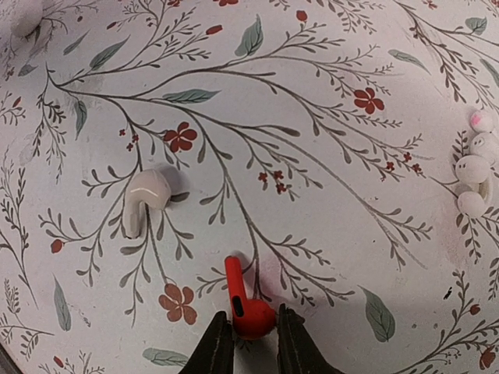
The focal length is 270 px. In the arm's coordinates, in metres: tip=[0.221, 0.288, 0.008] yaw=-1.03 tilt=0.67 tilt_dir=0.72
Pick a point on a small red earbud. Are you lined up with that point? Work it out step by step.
Small red earbud: pixel (253, 317)
Where the gripper would land if it went straight down: (254, 321)
Error right in the picture ≈ 0.001 m
Error up in the picture ≈ 0.003 m
Picture right, in the arm's axes = (cos(yaw), sin(yaw)) = (cos(-1.03), sin(-1.03)) = (0.515, -0.857)
Picture up, in the arm's axes = (-sin(yaw), cos(yaw)) = (0.857, 0.515)
Move = error right · picture right + error up · picture up = 0.001 · (0.515, -0.857) + 0.003 · (0.857, 0.515) = (0.003, 0.001) m
Goal = tip + move = (0.221, 0.288) + (0.003, 0.001) = (0.224, 0.289) m
Distance to move = √(0.003² + 0.001²) = 0.003 m
Lined up (within 0.02 m)? 0.003 < 0.02, so yes
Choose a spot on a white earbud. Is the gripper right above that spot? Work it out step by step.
White earbud: pixel (150, 188)
Where the gripper would land if it went straight down: (254, 321)
Error right in the picture ≈ -0.039 m
Error up in the picture ≈ 0.052 m
Picture right, in the arm's axes = (cos(yaw), sin(yaw)) = (cos(-1.03), sin(-1.03)) = (0.515, -0.857)
Picture up, in the arm's axes = (-sin(yaw), cos(yaw)) = (0.857, 0.515)
Move = error right · picture right + error up · picture up = -0.039 · (0.515, -0.857) + 0.052 · (0.857, 0.515) = (0.024, 0.060) m
Goal = tip + move = (0.221, 0.288) + (0.024, 0.060) = (0.245, 0.348) m
Distance to move = √(0.024² + 0.060²) = 0.065 m
Lined up (within 0.02 m)? 0.065 ≥ 0.02, so no
